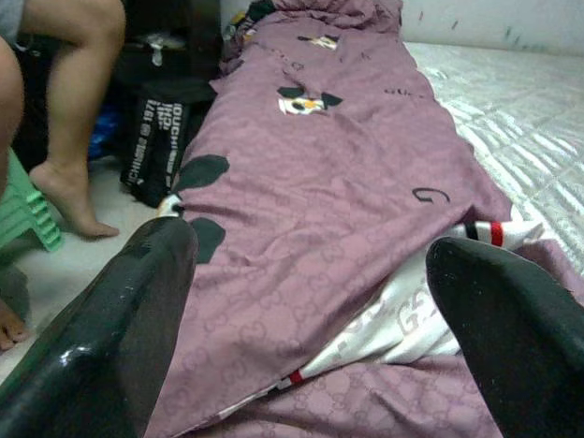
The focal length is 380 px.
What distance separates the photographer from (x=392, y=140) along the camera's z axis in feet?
1.898

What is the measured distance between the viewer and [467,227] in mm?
276

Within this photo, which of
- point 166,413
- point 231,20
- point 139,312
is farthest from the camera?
point 231,20

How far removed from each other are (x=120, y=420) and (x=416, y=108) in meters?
0.730

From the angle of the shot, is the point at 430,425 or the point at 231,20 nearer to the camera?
the point at 430,425

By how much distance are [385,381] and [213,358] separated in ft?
0.360

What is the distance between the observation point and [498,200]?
448 millimetres

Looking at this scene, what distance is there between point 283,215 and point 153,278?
0.330m

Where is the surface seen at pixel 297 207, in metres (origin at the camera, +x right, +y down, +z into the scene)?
(0.005, -0.013, 0.418)

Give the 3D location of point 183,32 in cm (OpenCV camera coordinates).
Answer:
(-28.8, -49.8, 101.1)

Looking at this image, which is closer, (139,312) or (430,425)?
(139,312)

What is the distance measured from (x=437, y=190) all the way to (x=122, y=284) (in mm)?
453

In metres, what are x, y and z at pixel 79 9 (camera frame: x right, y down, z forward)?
(-0.388, -0.381, 0.693)

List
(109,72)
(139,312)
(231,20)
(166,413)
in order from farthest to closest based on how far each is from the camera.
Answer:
(231,20) > (109,72) > (166,413) > (139,312)

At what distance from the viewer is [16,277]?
33.14 inches

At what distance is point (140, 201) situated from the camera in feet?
3.618

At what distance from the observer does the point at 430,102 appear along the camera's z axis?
29.17 inches

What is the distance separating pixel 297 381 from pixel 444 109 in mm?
640

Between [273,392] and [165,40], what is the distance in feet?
3.359

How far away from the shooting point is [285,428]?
0.771ft

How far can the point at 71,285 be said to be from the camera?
2.738ft

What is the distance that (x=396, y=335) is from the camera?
0.863 feet
